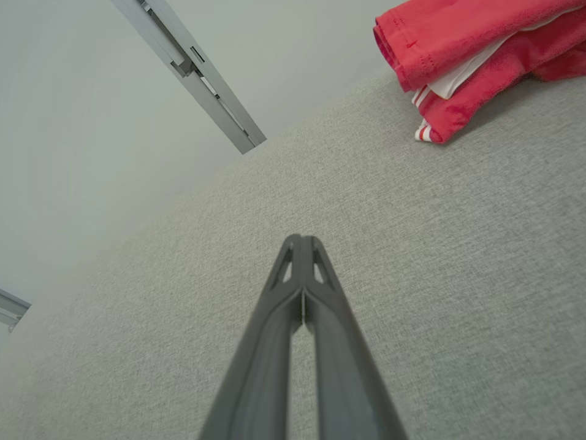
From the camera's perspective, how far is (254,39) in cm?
61.1

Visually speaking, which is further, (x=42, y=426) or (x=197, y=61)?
(x=197, y=61)

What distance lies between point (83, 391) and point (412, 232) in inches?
12.31

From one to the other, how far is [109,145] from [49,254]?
17.72 inches

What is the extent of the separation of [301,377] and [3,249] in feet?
3.64

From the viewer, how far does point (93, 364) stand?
0.934ft

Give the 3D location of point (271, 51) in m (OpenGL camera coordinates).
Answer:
(-0.043, 0.349, -0.627)

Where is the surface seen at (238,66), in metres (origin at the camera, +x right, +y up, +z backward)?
(-0.115, 0.325, -0.639)

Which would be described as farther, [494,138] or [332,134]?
[332,134]

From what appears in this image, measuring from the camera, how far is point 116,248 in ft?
1.53

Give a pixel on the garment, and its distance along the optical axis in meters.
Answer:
(488,48), 0.188 meters

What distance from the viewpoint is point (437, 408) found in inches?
5.08

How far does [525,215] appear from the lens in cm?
15.5

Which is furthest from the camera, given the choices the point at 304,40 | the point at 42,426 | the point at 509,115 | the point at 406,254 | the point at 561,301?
the point at 304,40

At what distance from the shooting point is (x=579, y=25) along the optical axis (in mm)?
170

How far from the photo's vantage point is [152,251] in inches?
14.43

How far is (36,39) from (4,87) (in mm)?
128

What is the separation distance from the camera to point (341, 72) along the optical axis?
2.164 feet
